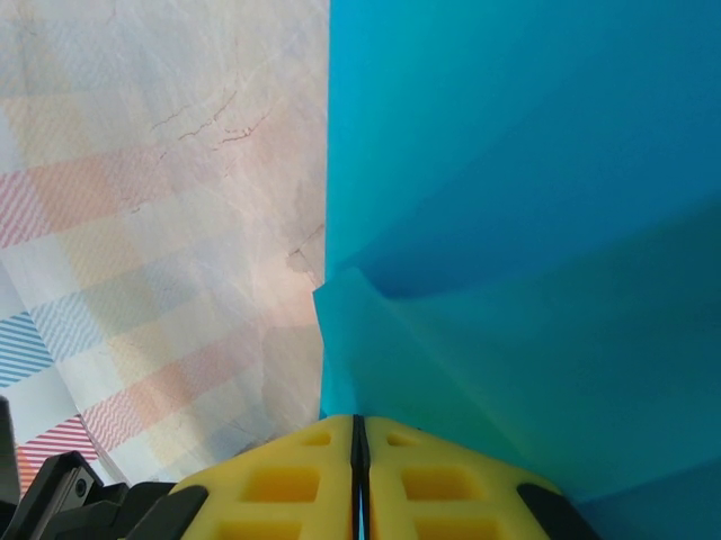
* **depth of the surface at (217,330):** 5.1 in
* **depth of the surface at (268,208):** 3.4 in
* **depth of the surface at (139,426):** 11.8 in
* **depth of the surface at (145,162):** 4.6 in
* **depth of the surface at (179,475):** 10.6 in
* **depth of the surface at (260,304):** 4.1 in
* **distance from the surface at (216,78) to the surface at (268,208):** 1.0 in
